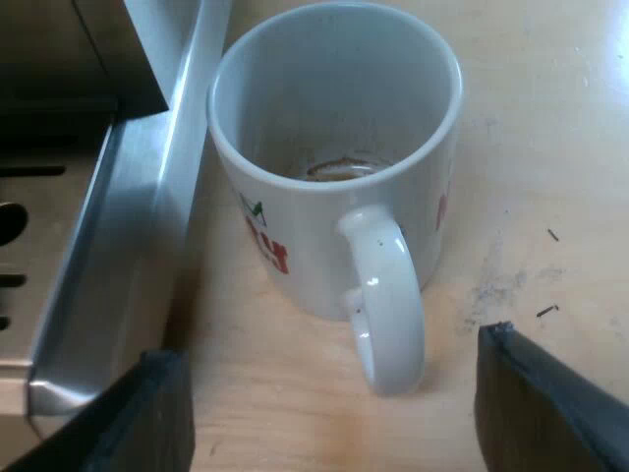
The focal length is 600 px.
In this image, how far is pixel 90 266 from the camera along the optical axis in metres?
0.216

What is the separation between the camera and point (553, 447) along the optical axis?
0.281ft

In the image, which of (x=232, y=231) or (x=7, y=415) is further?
(x=232, y=231)

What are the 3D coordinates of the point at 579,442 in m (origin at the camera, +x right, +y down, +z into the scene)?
(0.033, 0.025, 0.077)

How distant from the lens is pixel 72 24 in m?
0.225

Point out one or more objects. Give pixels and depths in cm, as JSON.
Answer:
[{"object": "mug", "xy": [335, 186], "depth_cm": 17.3}, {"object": "slotted metal drip tray", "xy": [47, 224], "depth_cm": 22.3}]

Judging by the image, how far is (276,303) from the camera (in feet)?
0.860

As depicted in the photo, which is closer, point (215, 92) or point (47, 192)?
point (215, 92)

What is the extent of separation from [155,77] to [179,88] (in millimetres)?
18

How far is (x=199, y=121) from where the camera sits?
27.2cm

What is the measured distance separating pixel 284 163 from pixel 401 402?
4.43 inches

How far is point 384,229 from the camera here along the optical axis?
17.8 cm

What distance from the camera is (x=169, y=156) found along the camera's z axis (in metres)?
0.244

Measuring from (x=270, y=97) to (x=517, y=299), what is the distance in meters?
0.131

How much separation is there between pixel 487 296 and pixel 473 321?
0.013 meters

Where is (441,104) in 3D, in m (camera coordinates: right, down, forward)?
(0.040, -0.048, 0.203)

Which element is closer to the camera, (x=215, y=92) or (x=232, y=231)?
(x=215, y=92)

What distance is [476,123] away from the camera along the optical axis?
12.01 inches
